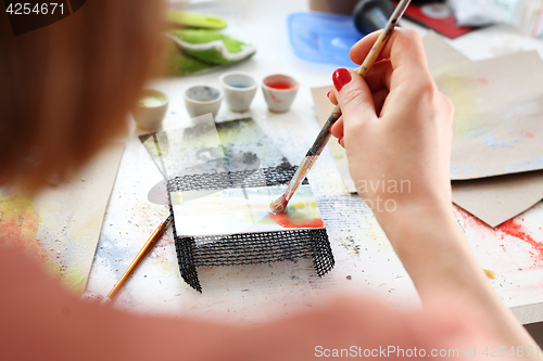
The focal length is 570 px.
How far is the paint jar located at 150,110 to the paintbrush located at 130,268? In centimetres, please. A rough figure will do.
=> That's roughly 17 centimeters.
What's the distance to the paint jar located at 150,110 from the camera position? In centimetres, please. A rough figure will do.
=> The camera is 53 centimeters from the paint jar located at 150,110.
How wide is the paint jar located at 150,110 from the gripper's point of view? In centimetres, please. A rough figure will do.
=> roughly 4 centimeters
